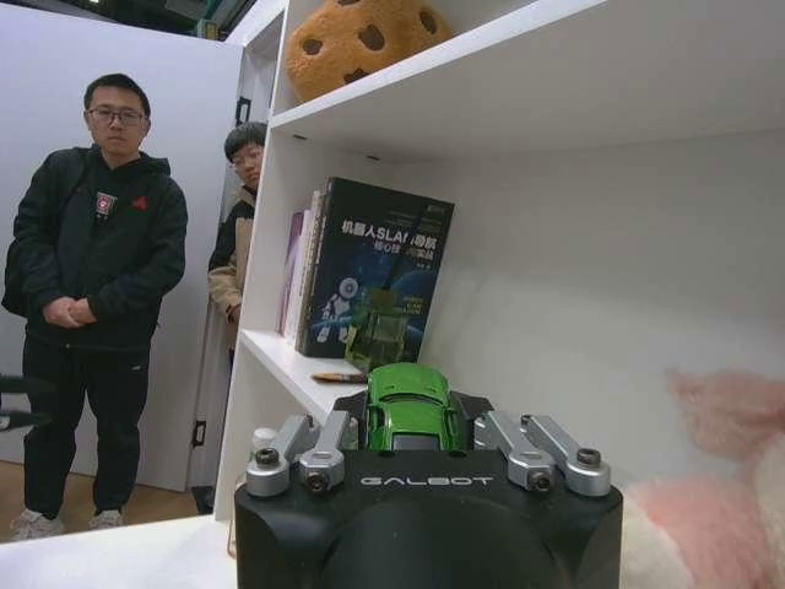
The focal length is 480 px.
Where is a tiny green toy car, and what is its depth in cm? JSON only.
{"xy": [412, 414], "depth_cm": 19.9}
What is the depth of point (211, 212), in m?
1.99
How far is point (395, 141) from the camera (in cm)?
69.1
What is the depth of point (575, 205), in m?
0.54
